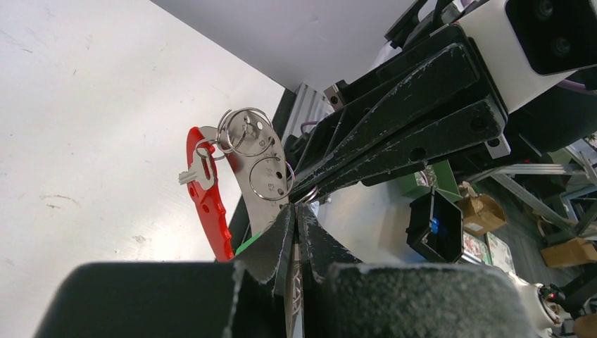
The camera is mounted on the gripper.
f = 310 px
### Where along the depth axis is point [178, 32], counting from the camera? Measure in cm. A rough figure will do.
68 cm

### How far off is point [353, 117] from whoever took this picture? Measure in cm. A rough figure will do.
20 cm

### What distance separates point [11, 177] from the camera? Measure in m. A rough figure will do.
0.40 m

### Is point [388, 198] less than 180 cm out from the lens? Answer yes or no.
yes

